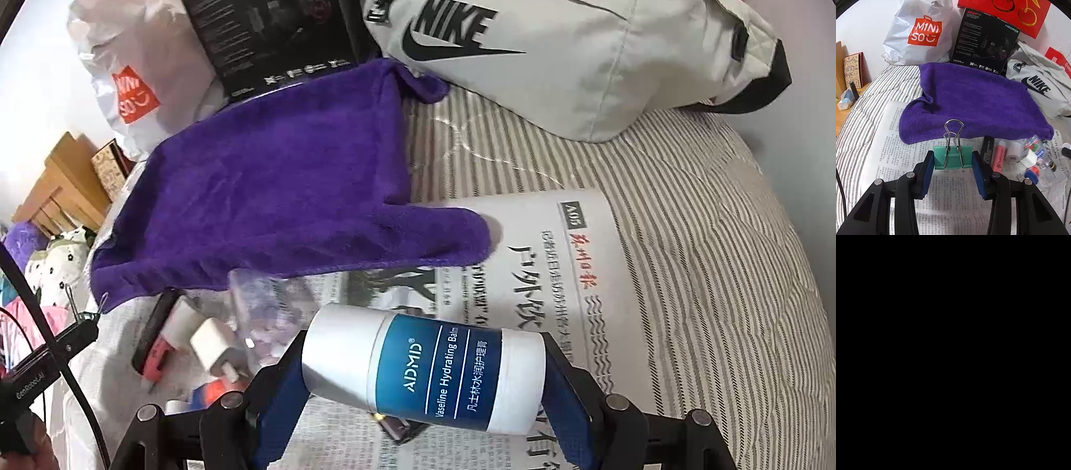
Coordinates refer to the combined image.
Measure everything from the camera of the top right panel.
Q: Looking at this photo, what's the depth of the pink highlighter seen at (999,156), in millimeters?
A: 172
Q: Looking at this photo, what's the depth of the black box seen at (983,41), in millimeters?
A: 320
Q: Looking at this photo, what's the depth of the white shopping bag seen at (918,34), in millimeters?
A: 237
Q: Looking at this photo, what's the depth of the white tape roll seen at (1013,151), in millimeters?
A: 168
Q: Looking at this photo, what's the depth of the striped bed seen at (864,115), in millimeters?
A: 178
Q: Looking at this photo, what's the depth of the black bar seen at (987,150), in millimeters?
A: 175
